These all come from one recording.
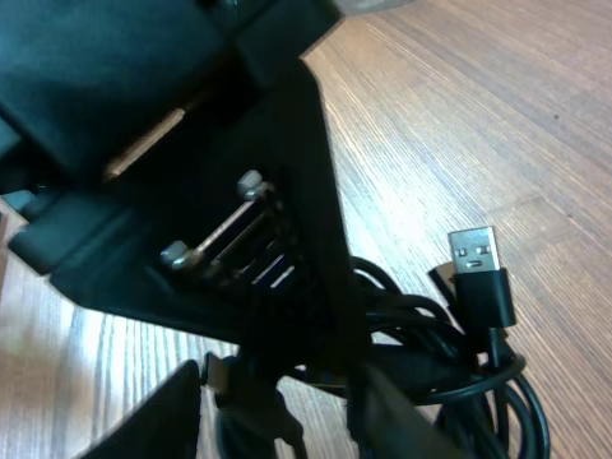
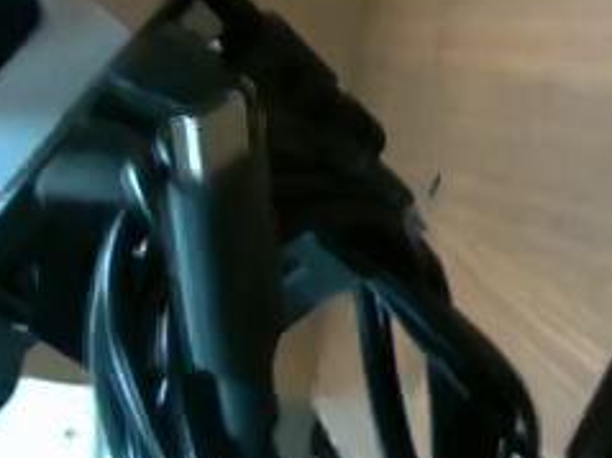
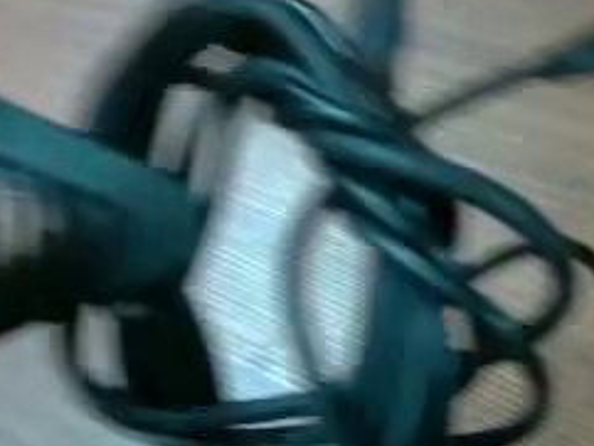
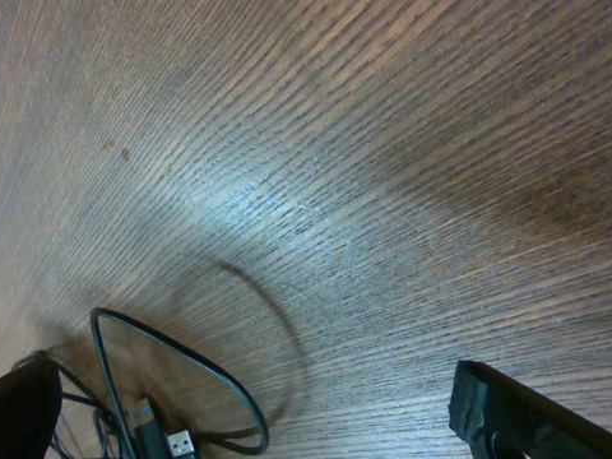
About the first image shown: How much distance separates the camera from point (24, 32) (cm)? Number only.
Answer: 4.5
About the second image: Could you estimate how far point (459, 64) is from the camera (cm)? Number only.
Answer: 64.1
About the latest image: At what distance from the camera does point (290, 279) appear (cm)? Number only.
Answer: 15.7
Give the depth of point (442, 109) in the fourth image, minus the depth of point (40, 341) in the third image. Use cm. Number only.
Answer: -24.0
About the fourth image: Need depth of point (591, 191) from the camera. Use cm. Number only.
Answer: 10.4
